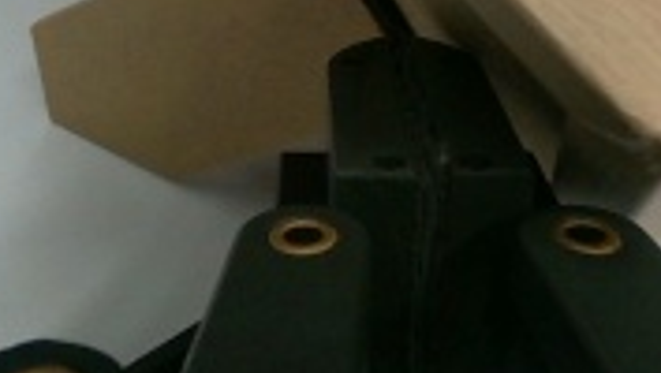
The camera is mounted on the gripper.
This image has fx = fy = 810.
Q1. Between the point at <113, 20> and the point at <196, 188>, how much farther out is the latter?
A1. 3.2 cm

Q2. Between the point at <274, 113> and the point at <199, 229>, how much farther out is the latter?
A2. 3.3 cm

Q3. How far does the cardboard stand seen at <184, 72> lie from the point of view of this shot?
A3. 13.7 cm

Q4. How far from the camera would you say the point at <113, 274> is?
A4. 15.8 cm

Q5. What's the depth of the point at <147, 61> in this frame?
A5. 13.8 cm

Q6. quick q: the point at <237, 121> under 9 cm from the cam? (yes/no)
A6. No

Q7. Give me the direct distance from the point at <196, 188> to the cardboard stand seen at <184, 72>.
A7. 3.8 cm

